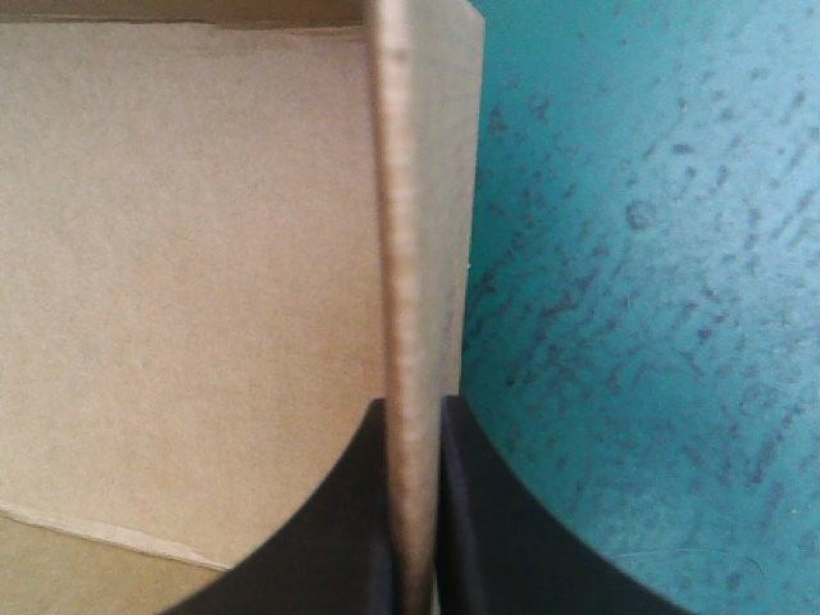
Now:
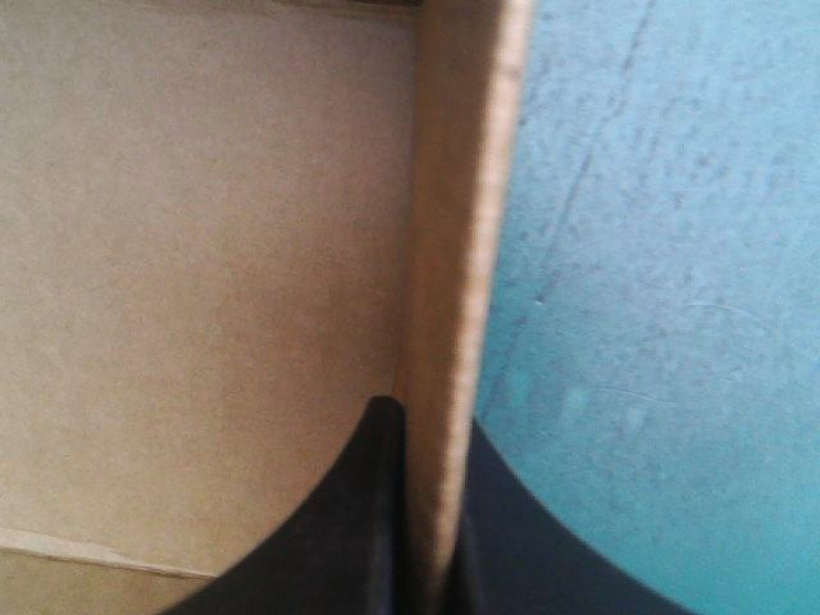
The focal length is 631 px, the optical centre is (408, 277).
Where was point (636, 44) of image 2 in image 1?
out of view
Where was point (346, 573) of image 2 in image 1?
on the gripper
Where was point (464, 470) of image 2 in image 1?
on the gripper
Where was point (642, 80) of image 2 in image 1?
out of view
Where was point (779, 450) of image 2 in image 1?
out of view
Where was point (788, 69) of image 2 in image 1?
out of view
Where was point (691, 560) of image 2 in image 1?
out of view
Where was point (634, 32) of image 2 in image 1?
out of view
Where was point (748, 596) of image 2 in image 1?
out of view
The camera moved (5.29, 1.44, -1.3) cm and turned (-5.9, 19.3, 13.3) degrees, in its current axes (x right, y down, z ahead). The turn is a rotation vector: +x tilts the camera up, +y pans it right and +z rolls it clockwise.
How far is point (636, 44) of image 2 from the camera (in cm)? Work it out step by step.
In image 1: out of view, so can't triangulate
Depth by eye: about 21.1 cm
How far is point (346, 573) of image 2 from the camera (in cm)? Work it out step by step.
In image 1: it moves with the camera, so can't triangulate
Depth by eye: about 6.6 cm
